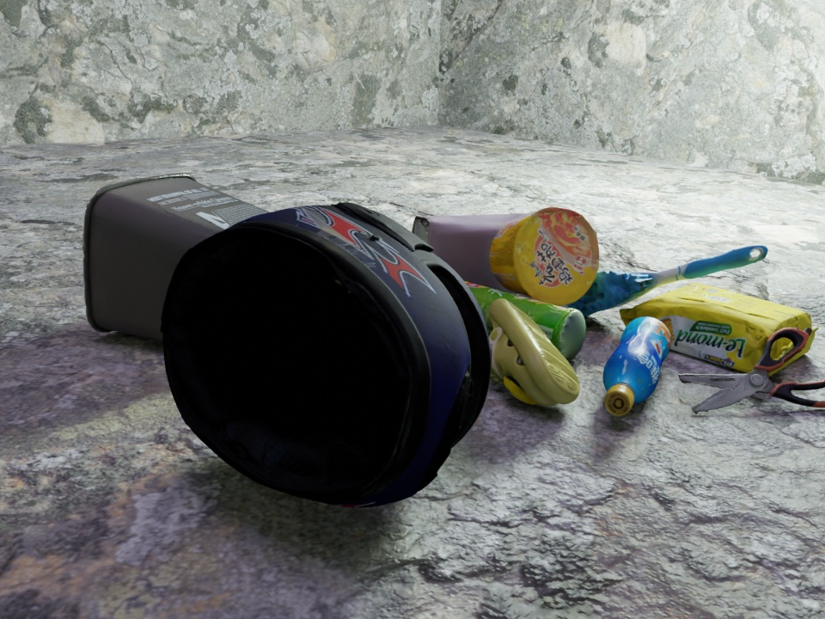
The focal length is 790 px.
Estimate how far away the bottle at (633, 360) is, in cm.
94.1
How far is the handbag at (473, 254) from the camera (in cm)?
120.2
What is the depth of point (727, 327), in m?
1.08
